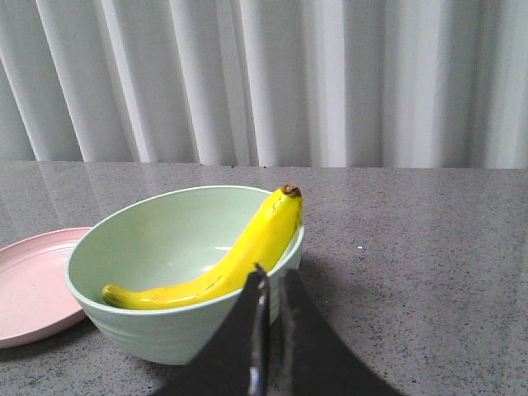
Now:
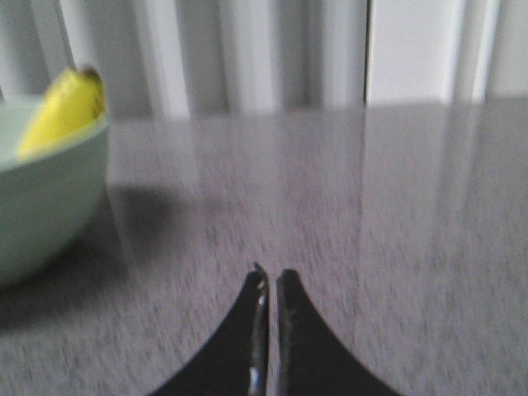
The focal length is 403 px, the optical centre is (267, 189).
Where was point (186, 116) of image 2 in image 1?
[344, 165]
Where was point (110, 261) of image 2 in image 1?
hidden
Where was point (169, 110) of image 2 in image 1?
[327, 158]
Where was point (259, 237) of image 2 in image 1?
[421, 340]
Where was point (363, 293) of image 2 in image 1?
out of view
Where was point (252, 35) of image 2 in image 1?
[416, 95]
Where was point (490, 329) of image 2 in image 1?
out of view
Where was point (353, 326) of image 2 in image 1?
out of view
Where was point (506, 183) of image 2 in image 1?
out of view
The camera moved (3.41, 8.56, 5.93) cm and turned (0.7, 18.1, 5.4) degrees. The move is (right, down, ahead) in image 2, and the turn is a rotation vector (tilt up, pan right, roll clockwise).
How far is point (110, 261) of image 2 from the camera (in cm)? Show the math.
Match in image 1: hidden, so can't triangulate
Estimated depth ≈ 28.3 cm
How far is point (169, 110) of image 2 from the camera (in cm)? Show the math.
Match in image 1: (327, 158)
Lens distortion: small
With the camera's turn undone = (327, 158) rotated by (-0.7, -18.1, -5.4) degrees = (196, 163)
Shift in y = 163 - 110 = 53 px
Pixels from centre = 163 - 189 = -26 px
Depth = (focal length × move down - pixels from centre × move ahead) / shift = (403 × 8.56 - (-26) × 5.93) / 53 = (3449.68 - (-154.18)) / 53 = 3603.86 / 53 = 68.0 cm
